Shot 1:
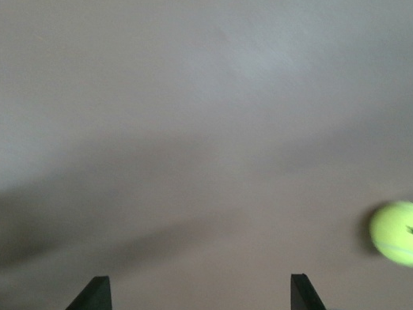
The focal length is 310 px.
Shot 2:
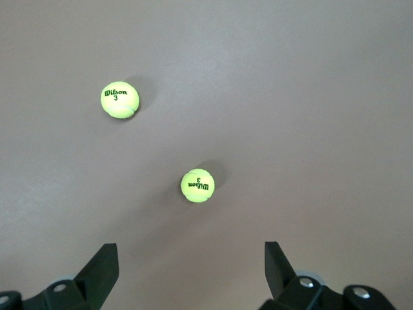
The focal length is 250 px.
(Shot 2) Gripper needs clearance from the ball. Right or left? right
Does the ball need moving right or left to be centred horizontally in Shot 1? left
